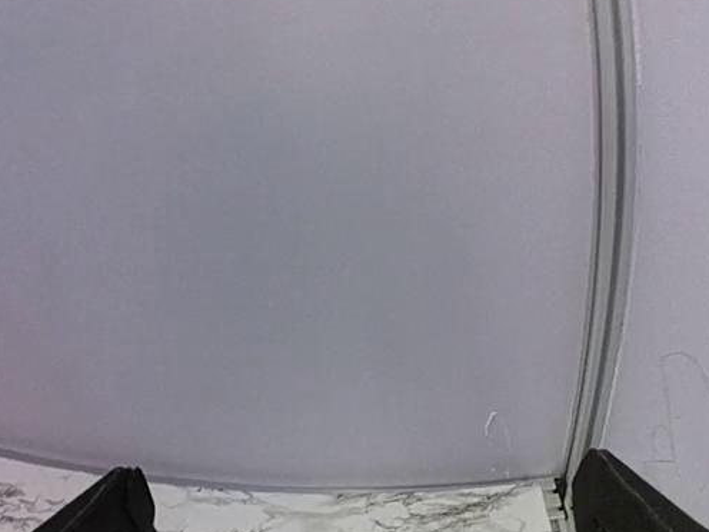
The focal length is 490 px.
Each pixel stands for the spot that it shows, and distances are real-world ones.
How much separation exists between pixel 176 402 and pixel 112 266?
0.579 feet

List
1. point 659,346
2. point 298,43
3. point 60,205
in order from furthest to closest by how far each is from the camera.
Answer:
point 60,205 → point 298,43 → point 659,346

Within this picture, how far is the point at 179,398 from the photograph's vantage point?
0.539 metres

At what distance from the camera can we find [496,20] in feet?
1.238

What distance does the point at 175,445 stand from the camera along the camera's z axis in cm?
56.7

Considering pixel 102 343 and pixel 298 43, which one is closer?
pixel 298 43

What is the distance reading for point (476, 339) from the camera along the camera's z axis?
0.479m

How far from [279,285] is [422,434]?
0.750 feet

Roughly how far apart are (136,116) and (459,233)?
0.330 m

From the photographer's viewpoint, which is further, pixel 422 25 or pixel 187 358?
pixel 187 358

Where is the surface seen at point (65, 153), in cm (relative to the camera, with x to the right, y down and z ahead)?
(-30.8, -11.7, 45.3)

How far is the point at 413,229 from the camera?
0.448 m

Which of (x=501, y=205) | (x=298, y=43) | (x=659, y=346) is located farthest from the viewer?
(x=501, y=205)

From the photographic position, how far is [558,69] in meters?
0.386

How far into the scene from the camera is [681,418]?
315 millimetres

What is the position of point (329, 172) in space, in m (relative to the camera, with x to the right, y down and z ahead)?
(-0.022, -0.084, 0.437)

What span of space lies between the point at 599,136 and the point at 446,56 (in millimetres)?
156

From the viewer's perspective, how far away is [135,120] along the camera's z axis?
43.6 cm

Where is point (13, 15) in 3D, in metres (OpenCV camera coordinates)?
(-0.377, -0.274, 0.404)

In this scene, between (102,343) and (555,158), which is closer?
(555,158)

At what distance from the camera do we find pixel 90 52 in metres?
0.415

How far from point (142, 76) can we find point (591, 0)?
0.422 m

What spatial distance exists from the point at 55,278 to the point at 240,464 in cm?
31.7
